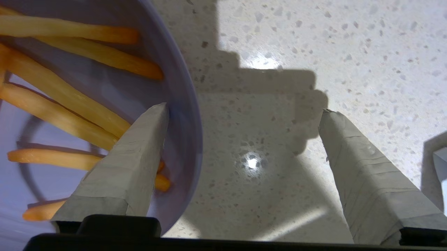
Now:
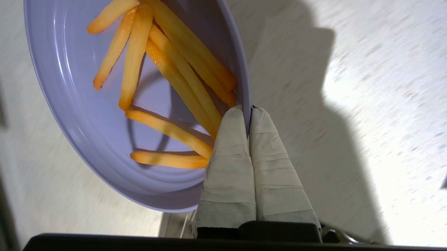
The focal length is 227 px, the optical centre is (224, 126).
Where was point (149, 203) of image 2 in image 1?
out of view
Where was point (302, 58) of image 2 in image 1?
[224, 146]
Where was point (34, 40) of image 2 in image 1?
out of view
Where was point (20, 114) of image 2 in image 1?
out of view
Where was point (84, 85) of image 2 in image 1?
out of view
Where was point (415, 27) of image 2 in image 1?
[334, 85]
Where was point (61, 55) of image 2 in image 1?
out of view
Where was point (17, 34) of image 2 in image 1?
out of view
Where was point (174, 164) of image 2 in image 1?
out of view
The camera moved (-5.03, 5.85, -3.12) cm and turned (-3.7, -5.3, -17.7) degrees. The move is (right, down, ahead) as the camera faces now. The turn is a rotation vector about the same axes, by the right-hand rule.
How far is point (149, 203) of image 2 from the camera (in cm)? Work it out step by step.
Match in image 1: out of view, so can't triangulate
Depth: about 19.2 cm
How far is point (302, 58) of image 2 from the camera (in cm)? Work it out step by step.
Match in image 1: (224, 146)
Lens distortion: small
With the camera's turn undone = (224, 146) rotated by (3.7, 5.3, 17.7) degrees = (241, 134)
Disparity in y = 134 - 58 = 76 px
Pixels from centre = 134 - 126 = 8 px
Depth = (focal length * move down - pixels from centre * move ahead) / disparity = (227 * 5.85 - 8 * (-3.12)) / 76 = (1327.95 - (-24.96)) / 76 = 1352.91 / 76 = 17.8 cm
